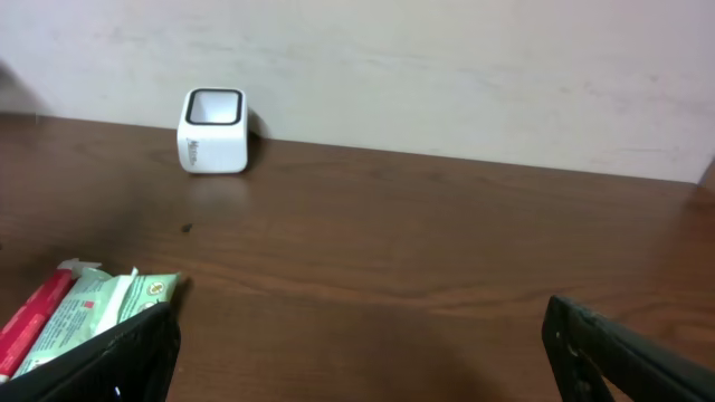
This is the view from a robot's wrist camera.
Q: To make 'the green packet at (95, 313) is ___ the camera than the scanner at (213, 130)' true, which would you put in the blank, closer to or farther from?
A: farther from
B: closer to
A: B
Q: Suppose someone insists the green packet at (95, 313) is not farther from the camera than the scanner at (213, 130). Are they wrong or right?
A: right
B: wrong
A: A
